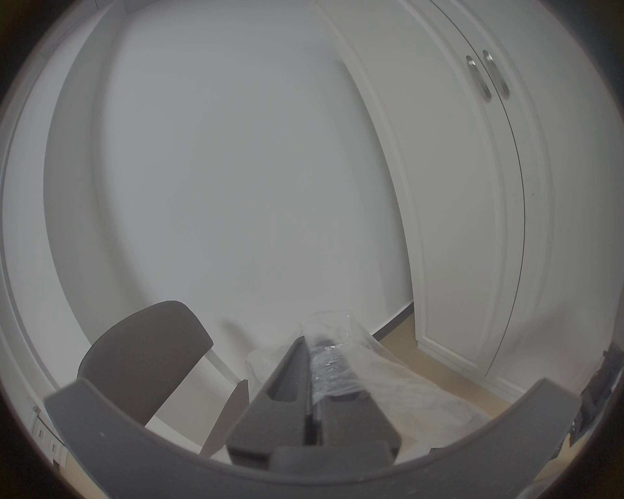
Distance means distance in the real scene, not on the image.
- How far would I have to move to get from the point at <357, 268> to the point at <163, 240> in a straight line?
- 81 centimeters
- which is nearer, the point at <255, 198> or the point at <357, 268>
- the point at <255, 198>
- distance from camera to the point at <218, 351>?
- 57 centimeters
- 90 centimeters — is the point at <214, 224> closer than that to the camera? True or false?
- true
- In three-dimensional space, how far apart are the point at <218, 351> and the point at <255, 198>?
- 63 centimeters
